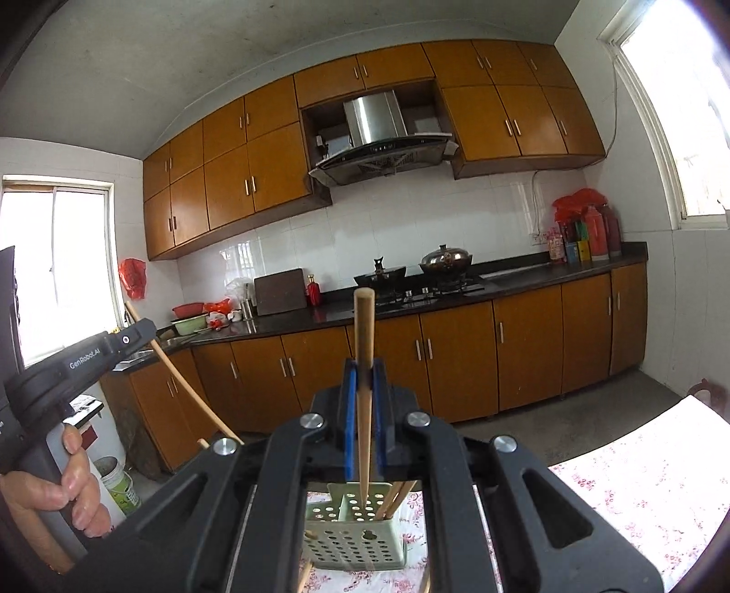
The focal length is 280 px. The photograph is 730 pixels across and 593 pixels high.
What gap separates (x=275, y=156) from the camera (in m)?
1.523

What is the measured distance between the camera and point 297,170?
4.964 ft

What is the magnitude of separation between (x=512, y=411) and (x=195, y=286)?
2623 millimetres

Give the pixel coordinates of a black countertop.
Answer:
(525, 278)

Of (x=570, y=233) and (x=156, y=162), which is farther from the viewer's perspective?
(x=156, y=162)

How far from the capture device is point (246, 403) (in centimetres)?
159.2

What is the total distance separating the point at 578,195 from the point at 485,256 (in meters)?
0.853

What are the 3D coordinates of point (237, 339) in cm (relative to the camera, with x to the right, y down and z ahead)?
(-74.8, 24.7, 152.6)

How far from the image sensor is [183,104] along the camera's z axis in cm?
151.5

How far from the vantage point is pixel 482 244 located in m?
1.740

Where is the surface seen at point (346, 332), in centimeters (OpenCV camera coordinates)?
(-8.9, 17.5, 139.9)

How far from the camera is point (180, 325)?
188.1cm

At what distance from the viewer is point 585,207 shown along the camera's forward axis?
51.58 inches

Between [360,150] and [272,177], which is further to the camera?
[272,177]

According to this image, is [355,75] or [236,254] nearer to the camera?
[355,75]

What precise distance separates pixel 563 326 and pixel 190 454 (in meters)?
2.326

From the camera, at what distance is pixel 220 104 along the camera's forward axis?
156.5cm

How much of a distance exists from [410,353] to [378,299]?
37.0cm
